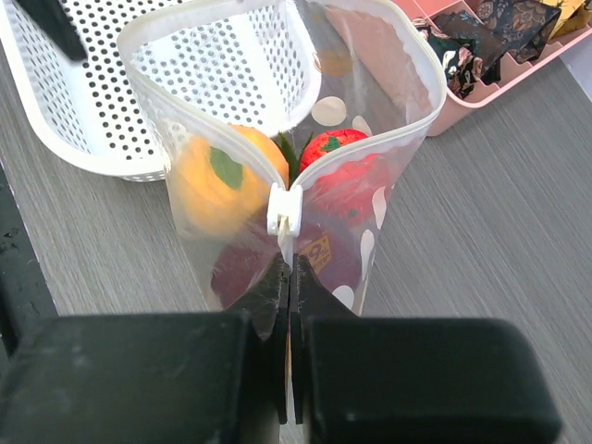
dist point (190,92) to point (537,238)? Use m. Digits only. 0.432
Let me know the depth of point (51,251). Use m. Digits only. 0.321
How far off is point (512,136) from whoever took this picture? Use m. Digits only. 0.461
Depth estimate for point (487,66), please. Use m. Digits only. 0.381
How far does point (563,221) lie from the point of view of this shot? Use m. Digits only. 0.441
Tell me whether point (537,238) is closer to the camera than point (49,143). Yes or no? no
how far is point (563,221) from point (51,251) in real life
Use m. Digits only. 0.562
